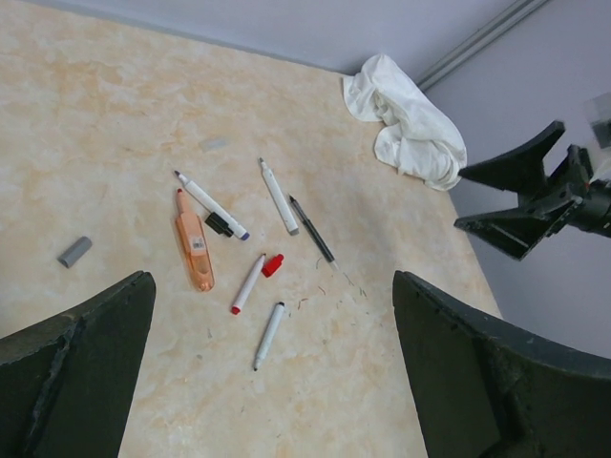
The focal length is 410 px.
What's nearer the camera in this picture, the spot at pixel (45, 25) or the spot at pixel (167, 405)?
Answer:
Looks like the spot at pixel (167, 405).
Determine whether the spot at pixel (51, 60) is located at a distance greater than 600 mm from the camera. (yes/no)
Answer:
no
What's nearer the camera in this picture, the spot at pixel (53, 135) or the spot at pixel (575, 273)?
Answer:
The spot at pixel (53, 135) sits closer.
Give the 3D distance separating the spot at pixel (53, 135) and the spot at pixel (45, 25). [mm]
Answer:
It's about 139 mm.
Need the farther of the spot at pixel (505, 22) and the spot at pixel (273, 81) from the camera.
Answer:
The spot at pixel (505, 22), by depth.
If you measured straight from the spot at pixel (273, 81) to the spot at pixel (575, 273) with a ruler, what would you get? [mm]
Answer:
Around 640 mm.
